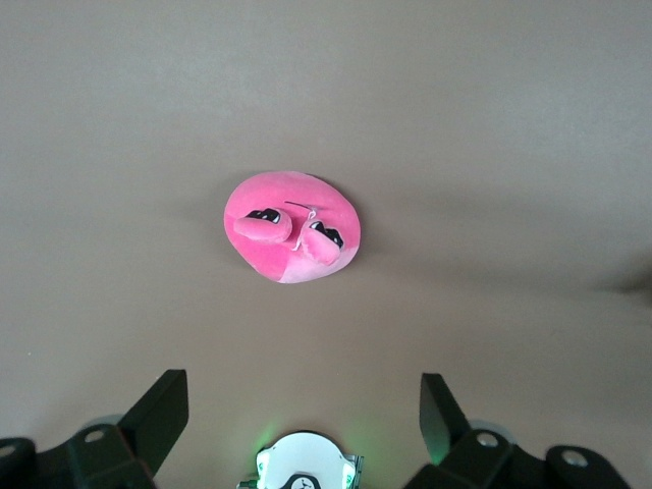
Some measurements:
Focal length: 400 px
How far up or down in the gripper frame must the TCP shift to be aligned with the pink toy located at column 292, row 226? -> Up 62 mm
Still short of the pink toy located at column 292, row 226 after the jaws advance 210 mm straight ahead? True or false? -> True
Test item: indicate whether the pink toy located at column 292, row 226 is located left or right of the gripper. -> left
